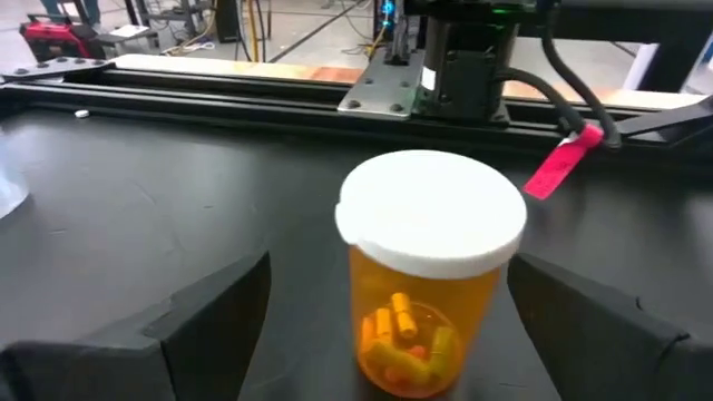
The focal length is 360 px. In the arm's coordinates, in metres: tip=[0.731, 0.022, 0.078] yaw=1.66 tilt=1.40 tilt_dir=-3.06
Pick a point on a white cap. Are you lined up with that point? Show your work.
White cap: pixel (431, 211)
Where the gripper would land if it went straight down: (393, 266)
Gap right in the picture ≈ 0.006 m
Gap up in the picture ≈ -0.013 m, after correcting for the viewing angle (in raw pixels, the point is above the landing spot)
Picture right, in the arm's axes = (cos(yaw), sin(yaw)) = (cos(1.66), sin(1.66)) = (-0.089, 0.996)
Picture up, in the arm's axes = (-sin(yaw), cos(yaw)) = (-0.996, -0.089)
Move = gap right × picture right + gap up × picture up = 0.006 × (-0.089, 0.996) + (-0.013) × (-0.996, -0.089) = (0.012, 0.007) m
New position = tip + move = (0.731, 0.022) + (0.012, 0.007) = (0.743, 0.029) m
Length of the move = √(0.012² + 0.007²) = 0.014 m
Lined up (within 0.02 m)? 0.014 < 0.02, so yes
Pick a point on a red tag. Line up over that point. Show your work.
Red tag: pixel (568, 154)
Where the gripper would land if it went straight down: (393, 266)
Gap right in the picture ≈ 0.101 m
Gap up in the picture ≈ 0.094 m
Picture right, in the arm's axes = (cos(yaw), sin(yaw)) = (cos(1.66), sin(1.66)) = (-0.089, 0.996)
Picture up, in the arm's axes = (-sin(yaw), cos(yaw)) = (-0.996, -0.089)
Move = gap right × picture right + gap up × picture up = 0.101 × (-0.089, 0.996) + 0.094 × (-0.996, -0.089) = (-0.103, 0.092) m
New position = tip + move = (0.731, 0.022) + (-0.103, 0.092) = (0.628, 0.114) m
Length of the move = √((-0.103)² + 0.092²) = 0.138 m
Lined up before the move (within 0.02 m)? 0.138 ≥ 0.02, so no
